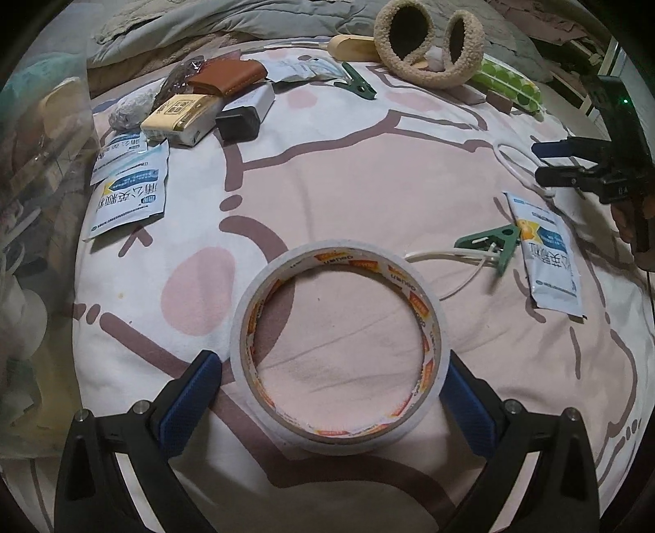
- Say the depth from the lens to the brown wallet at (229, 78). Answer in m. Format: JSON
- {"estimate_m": 0.167}
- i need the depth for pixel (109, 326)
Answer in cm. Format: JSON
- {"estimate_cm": 10.4}
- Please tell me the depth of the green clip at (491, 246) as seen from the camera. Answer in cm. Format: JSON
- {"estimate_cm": 12.3}
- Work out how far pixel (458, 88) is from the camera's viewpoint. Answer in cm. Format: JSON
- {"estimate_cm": 24.7}
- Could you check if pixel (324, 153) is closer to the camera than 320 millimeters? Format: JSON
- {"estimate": true}
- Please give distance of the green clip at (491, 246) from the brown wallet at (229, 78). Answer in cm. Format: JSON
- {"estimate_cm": 25.6}
